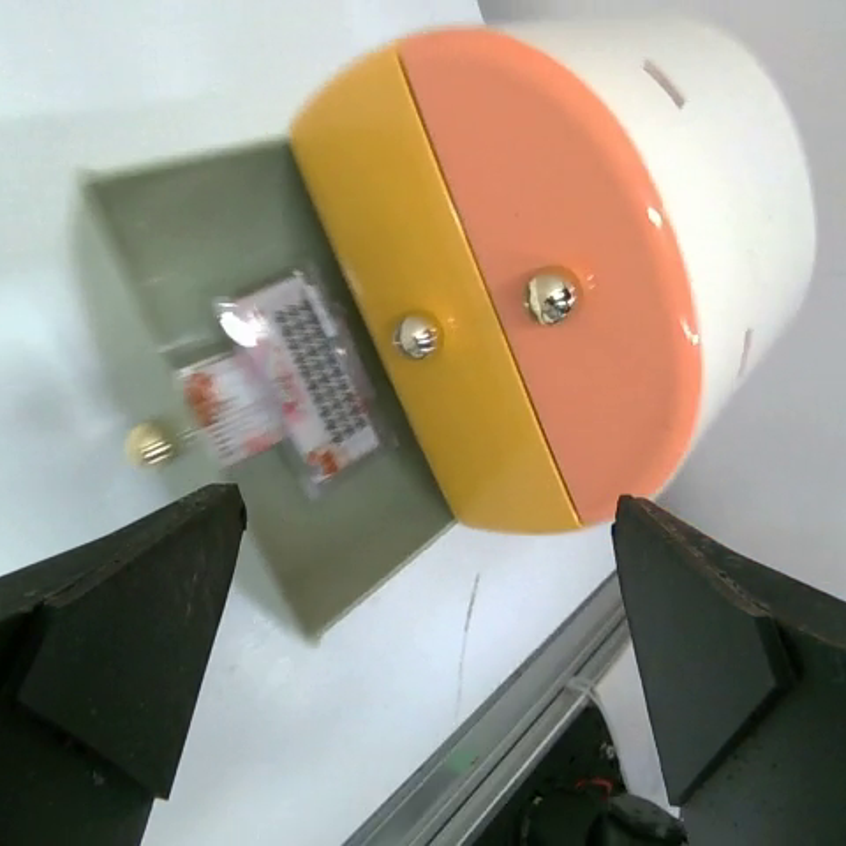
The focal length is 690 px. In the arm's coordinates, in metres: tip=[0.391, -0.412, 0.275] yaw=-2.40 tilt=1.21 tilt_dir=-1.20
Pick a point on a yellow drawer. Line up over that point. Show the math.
Yellow drawer: at (358, 140)
Where the gripper would land: (80, 529)
Gap right in the picture ~ 0.053 m
Gap up in the picture ~ 0.162 m
Picture right, in the arm's axes = (cos(yaw), sin(yaw)) = (cos(-2.40), sin(-2.40)) = (-0.737, -0.675)
Picture up, in the arm's axes = (-sin(yaw), cos(yaw)) = (0.675, -0.737)
Move = gap right * picture right + gap up * picture up = 0.053 * (-0.737, -0.675) + 0.162 * (0.675, -0.737) = (0.070, -0.155) m
New position = tip + move = (0.391, -0.412) + (0.070, -0.155) = (0.461, -0.567) m
Length of the move = sqrt(0.070**2 + (-0.155)**2) = 0.170 m
Lined up to begin with (within 0.02 m)? 0.170 >= 0.02, so no
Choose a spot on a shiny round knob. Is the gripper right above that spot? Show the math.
Shiny round knob: at (550, 291)
Where the gripper would land: (80, 529)
Gap right in the picture ~ 0.100 m
Gap up in the picture ~ 0.089 m
Picture right, in the arm's axes = (cos(yaw), sin(yaw)) = (cos(-2.40), sin(-2.40)) = (-0.737, -0.675)
Picture up, in the arm's axes = (-sin(yaw), cos(yaw)) = (0.675, -0.737)
Move = gap right * picture right + gap up * picture up = 0.100 * (-0.737, -0.675) + 0.089 * (0.675, -0.737) = (-0.014, -0.133) m
New position = tip + move = (0.391, -0.412) + (-0.014, -0.133) = (0.377, -0.545) m
Length of the move = sqrt((-0.014)**2 + (-0.133)**2) = 0.134 m
Lined up (within 0.02 m)? 0.134 >= 0.02, so no
